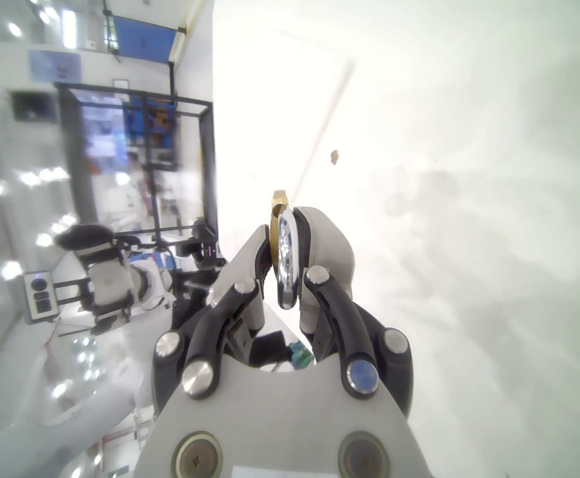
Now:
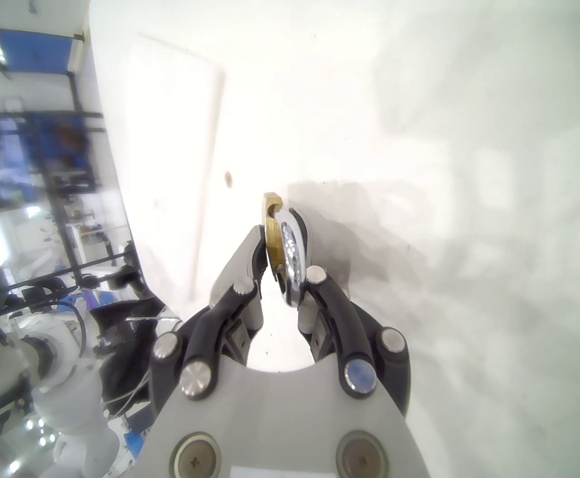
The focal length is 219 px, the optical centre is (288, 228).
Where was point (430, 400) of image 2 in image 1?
[505, 372]
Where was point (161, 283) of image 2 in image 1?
[234, 248]
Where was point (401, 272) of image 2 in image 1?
[502, 245]
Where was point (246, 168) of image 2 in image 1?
[357, 147]
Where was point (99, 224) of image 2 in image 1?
[175, 199]
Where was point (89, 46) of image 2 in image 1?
[191, 38]
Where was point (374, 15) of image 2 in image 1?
[511, 28]
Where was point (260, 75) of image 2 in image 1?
[391, 67]
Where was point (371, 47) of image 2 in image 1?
[505, 51]
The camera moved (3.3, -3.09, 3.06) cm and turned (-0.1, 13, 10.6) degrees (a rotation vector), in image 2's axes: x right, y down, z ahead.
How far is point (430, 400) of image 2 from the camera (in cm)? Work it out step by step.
In image 1: (505, 372)
Lens distortion: too large to triangulate
Estimated depth ≈ 10.8 cm
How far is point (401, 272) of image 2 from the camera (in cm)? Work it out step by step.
In image 1: (502, 245)
Lens distortion: too large to triangulate
Estimated depth ≈ 10.4 cm
